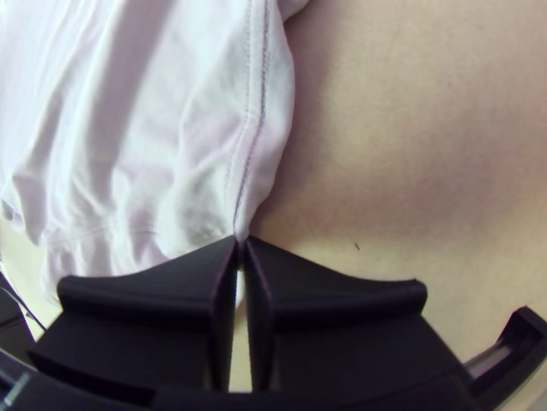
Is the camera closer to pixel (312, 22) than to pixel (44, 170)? yes
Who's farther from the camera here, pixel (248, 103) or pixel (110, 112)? pixel (110, 112)
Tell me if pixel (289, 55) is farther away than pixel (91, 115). no
